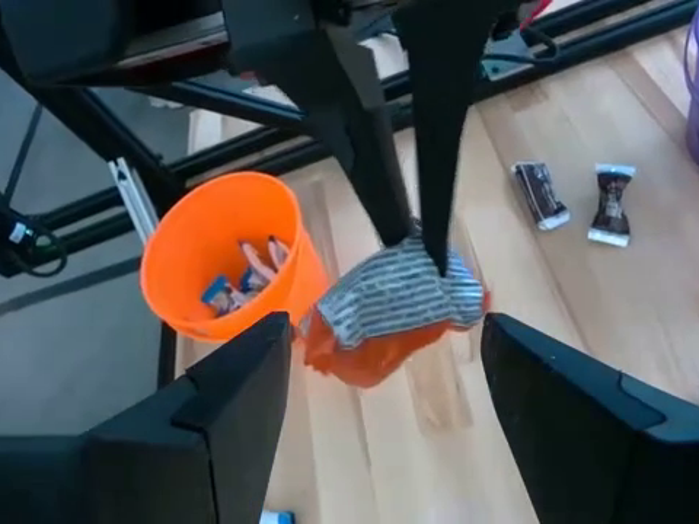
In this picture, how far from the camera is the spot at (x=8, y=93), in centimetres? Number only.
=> 300.7
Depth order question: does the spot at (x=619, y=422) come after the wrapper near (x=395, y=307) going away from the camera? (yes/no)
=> No.
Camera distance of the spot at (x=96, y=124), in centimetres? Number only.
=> 47.3
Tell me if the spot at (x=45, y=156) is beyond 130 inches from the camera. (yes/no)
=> No.
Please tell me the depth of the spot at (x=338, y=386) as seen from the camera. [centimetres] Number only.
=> 41.6
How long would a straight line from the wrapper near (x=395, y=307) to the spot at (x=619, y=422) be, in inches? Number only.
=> 2.6
